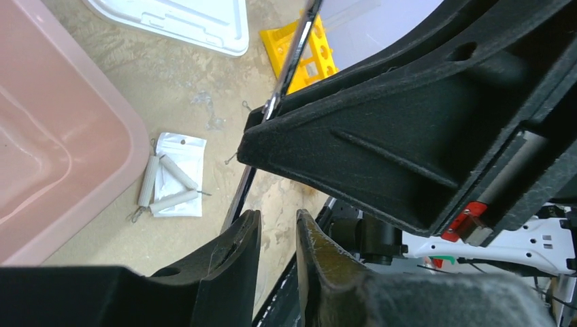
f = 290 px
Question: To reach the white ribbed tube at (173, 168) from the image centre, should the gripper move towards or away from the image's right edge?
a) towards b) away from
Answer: b)

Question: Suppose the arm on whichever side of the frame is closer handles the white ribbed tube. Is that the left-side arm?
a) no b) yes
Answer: b)

